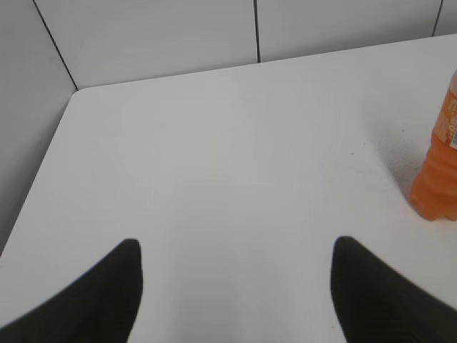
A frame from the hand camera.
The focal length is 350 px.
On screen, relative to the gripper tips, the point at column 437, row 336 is lower.
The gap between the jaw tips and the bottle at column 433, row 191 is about 325 mm.
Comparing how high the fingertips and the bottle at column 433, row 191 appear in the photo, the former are lower.
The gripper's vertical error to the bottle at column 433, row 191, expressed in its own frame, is 86 mm down.
